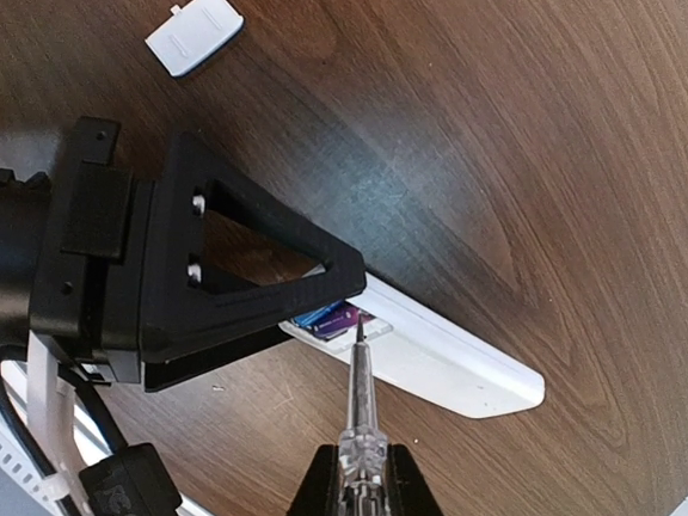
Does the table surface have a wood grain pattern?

Yes, it has a brown wood grain.

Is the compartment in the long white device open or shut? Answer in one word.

Open

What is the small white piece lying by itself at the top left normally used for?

It is normally used to cover a battery compartment.

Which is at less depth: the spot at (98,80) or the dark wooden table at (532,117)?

the spot at (98,80)

